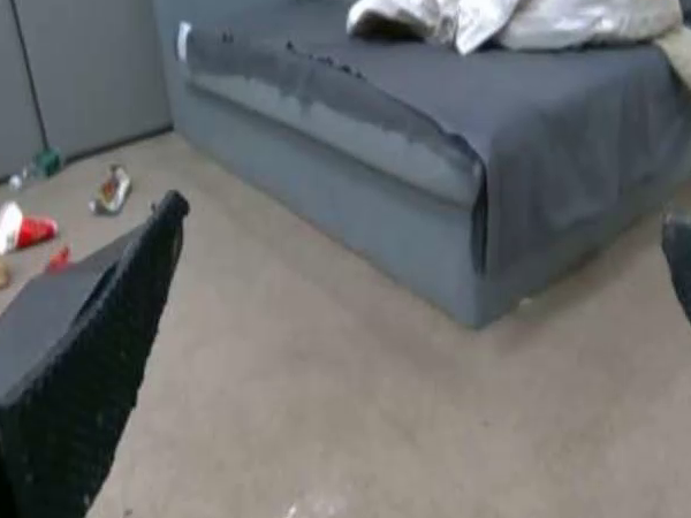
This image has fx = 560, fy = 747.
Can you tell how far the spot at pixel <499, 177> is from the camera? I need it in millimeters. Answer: 756mm
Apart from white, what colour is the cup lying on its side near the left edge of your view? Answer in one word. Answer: Red
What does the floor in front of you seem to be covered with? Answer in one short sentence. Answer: The floor seems to be covered with carpet.
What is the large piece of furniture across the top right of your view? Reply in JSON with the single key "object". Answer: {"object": "sofa"}
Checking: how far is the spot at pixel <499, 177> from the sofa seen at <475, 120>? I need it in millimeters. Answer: 72mm
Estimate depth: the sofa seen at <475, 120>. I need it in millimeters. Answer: 776mm
